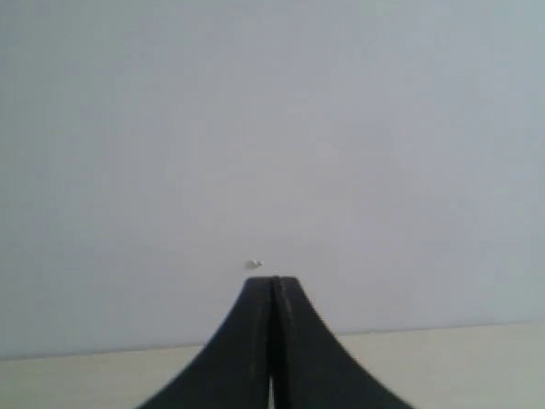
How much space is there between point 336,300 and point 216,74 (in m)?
0.390

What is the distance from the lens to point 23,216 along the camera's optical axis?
0.569 m

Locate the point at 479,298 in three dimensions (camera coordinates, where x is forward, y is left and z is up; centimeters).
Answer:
(77.7, -34.7, -15.7)

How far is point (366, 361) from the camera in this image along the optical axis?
0.683 metres

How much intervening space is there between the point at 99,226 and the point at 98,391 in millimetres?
207

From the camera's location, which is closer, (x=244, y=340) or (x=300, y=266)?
(x=244, y=340)

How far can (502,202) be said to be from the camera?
27.99 inches

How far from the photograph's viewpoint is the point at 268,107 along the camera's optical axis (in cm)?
58.0

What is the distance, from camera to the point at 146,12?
510 millimetres

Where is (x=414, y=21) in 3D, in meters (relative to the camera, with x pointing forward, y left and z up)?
(0.578, -0.181, 0.233)

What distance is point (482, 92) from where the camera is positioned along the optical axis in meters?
0.633

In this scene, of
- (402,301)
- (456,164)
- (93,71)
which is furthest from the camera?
(402,301)

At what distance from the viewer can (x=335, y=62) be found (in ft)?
1.890

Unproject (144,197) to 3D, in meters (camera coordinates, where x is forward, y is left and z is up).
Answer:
(0.593, 0.166, 0.009)

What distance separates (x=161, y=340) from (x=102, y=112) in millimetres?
339

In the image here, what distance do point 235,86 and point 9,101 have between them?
25.8 centimetres

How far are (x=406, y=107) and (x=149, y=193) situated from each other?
36.4 cm

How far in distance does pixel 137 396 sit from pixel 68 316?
0.149 m

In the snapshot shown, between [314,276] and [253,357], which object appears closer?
[253,357]

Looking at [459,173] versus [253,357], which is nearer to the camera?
[253,357]

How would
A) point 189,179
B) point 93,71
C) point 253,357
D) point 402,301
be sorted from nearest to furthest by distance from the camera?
1. point 253,357
2. point 93,71
3. point 189,179
4. point 402,301

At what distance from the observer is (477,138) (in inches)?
25.96

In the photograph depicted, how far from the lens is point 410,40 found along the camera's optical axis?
0.585 m
